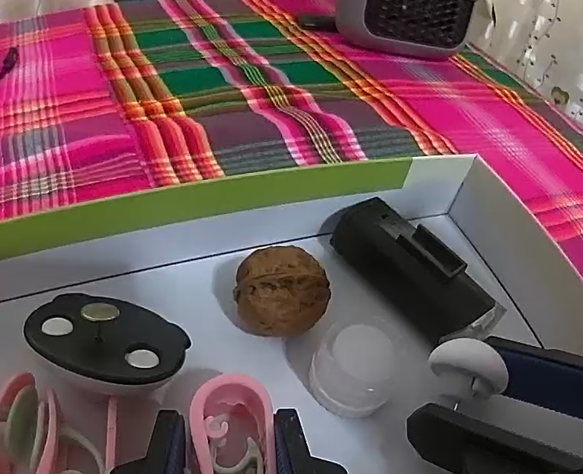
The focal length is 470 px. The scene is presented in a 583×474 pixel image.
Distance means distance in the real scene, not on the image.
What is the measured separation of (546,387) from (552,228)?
0.13 m

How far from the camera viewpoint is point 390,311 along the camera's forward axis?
0.539 ft

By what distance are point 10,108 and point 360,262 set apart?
205 millimetres

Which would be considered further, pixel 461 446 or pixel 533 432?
pixel 533 432

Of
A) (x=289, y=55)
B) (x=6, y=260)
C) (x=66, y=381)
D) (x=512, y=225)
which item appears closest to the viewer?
(x=66, y=381)

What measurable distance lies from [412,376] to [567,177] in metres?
0.21

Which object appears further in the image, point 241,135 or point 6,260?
point 241,135

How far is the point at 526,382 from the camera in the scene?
0.13 meters

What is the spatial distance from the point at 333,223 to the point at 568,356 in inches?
3.85

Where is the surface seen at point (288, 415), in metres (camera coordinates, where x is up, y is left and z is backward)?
(-0.043, 0.000, -0.109)

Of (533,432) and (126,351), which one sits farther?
(533,432)

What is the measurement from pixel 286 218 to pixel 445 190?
0.07 meters

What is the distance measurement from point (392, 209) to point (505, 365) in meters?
0.08

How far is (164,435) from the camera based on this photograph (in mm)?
95

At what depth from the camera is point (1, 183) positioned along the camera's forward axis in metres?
0.18

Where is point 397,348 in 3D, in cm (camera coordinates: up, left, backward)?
(-3.2, -3.2, -13.3)

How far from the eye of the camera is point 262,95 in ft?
0.85

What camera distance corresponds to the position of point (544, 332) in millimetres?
167

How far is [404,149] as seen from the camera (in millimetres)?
243

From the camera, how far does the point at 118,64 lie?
27.4cm

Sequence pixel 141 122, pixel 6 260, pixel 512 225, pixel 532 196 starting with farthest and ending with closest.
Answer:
pixel 532 196 > pixel 141 122 > pixel 512 225 > pixel 6 260

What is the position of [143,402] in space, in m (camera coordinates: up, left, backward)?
(-0.046, 0.041, -0.122)

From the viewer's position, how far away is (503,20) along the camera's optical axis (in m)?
0.57
